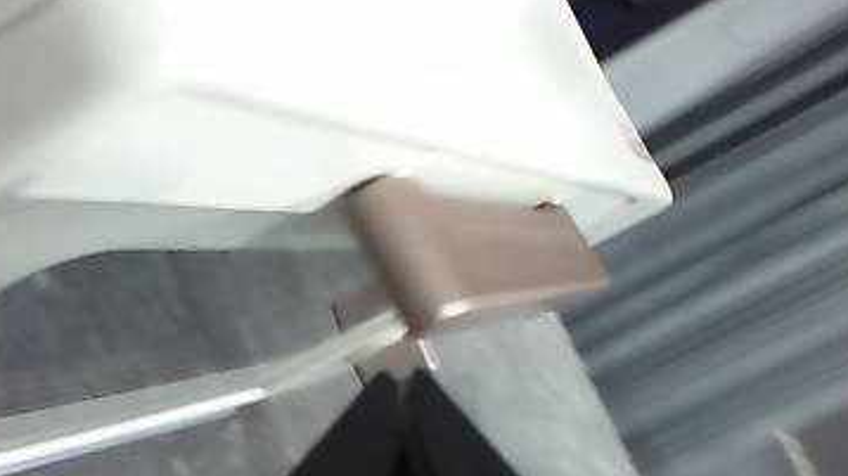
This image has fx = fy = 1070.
Question: I need the approach-axis distance from the fingertips to the tan handle at (470, 259).
Answer: 7.5 cm

Question: Is the gripper's aim off the tan handle at (470, 259) by no more than 1.2 cm? (Y/N)
Answer: N

